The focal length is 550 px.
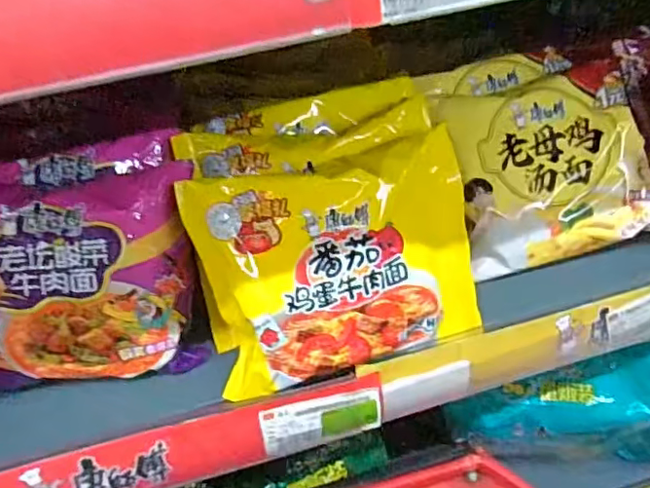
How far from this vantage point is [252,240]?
33.5cm

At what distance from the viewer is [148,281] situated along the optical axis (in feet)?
1.15

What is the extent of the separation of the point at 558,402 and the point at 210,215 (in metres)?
0.40

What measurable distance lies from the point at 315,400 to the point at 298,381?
0.84 inches

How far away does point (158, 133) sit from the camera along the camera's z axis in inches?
15.24

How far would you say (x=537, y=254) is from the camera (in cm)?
41.6

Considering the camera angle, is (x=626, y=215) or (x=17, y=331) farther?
(x=626, y=215)

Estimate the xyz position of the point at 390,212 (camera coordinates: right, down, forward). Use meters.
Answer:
(0.040, -0.020, 0.347)

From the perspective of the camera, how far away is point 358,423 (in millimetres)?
386

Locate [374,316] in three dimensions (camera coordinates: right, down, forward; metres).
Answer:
(0.030, 0.045, 0.358)

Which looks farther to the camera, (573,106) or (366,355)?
(573,106)

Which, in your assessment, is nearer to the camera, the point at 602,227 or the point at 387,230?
the point at 387,230

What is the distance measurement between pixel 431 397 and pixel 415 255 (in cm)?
10.3

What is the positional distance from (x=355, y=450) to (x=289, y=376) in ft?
0.61

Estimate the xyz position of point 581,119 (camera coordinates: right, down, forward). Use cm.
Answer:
(18.8, -9.2, 41.1)

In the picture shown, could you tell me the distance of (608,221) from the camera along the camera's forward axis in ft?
1.35

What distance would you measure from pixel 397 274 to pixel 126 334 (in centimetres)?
17.8

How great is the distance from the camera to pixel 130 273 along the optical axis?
1.142ft

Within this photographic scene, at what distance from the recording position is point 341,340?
35.6cm

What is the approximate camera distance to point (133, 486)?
364 millimetres

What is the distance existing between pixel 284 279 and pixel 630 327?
0.26 m
